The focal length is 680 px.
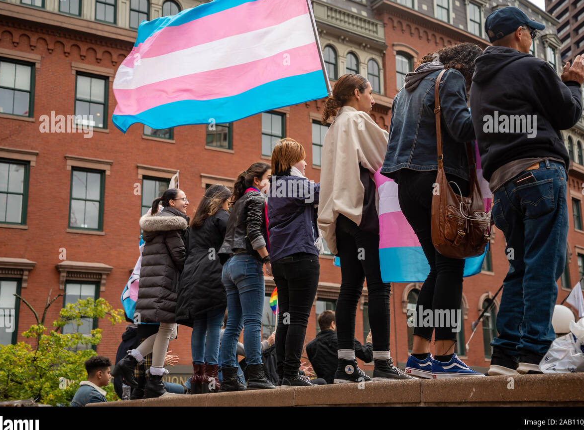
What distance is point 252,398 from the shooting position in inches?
209

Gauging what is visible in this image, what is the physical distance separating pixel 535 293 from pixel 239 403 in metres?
2.68

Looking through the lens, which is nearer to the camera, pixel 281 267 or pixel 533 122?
pixel 533 122

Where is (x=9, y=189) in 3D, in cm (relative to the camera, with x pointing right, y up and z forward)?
(-893, 82, 2131)

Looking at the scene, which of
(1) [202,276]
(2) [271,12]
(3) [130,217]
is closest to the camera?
(1) [202,276]

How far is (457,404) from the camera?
3.46 meters

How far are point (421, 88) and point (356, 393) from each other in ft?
7.10

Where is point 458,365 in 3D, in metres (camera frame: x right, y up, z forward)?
(1.06, -0.96, 4.32)

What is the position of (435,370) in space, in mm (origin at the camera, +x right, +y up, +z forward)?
(923, -1000, 4346)

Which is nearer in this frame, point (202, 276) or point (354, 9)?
point (202, 276)

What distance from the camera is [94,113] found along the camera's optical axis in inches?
915

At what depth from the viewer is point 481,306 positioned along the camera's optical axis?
102ft

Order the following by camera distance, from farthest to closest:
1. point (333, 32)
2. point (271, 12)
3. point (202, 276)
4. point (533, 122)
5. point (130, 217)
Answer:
1. point (333, 32)
2. point (130, 217)
3. point (271, 12)
4. point (202, 276)
5. point (533, 122)

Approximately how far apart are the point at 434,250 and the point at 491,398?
145 cm

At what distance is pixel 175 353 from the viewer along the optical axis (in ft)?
73.3

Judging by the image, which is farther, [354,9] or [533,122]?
[354,9]

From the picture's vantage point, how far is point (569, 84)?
4.15m

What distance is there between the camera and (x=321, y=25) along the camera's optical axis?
93.1 ft

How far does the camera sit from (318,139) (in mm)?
28341

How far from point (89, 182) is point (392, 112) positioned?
62.7 ft

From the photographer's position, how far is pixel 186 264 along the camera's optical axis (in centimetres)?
738

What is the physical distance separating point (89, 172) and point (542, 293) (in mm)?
20696

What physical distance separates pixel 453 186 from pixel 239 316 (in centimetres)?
306
